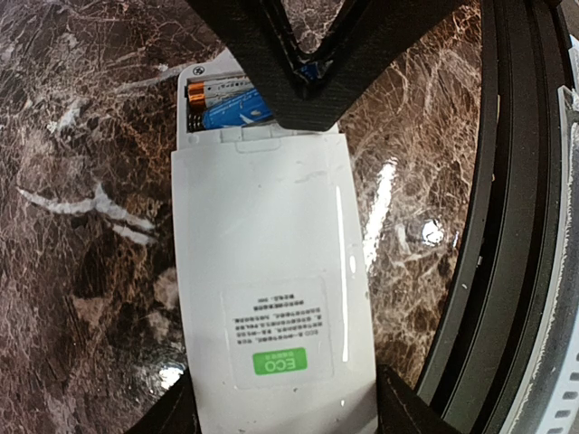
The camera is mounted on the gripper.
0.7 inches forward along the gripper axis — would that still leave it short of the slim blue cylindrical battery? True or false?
True.
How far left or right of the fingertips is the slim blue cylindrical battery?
Left: 0.5 inches.
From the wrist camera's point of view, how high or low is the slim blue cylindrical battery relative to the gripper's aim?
Up: 3.2 inches.
